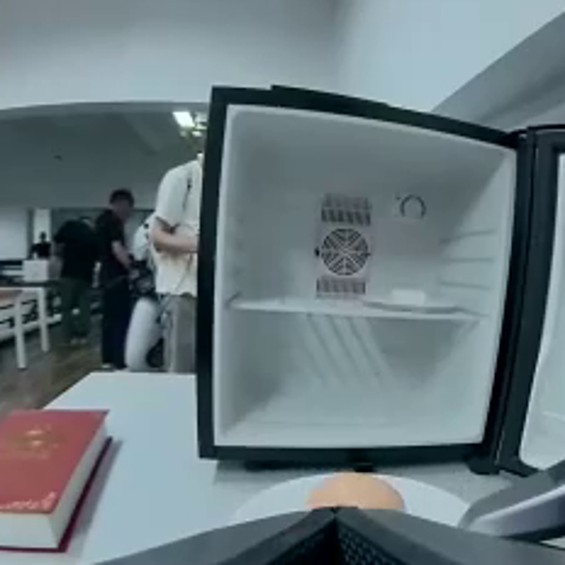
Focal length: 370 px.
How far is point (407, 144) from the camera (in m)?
0.47
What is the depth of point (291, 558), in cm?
8.4
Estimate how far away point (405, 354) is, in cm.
69.4
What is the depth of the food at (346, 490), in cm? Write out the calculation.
Actual size ~ 5.2 cm
Edges: (313, 489), (398, 492)
Size in the image = sqrt((398 - 313)**2 + (492 - 489)**2) = 85 px
Distance = focal length * actual size / size in the image = 370 * 5.2 / 85 = 22.6 cm
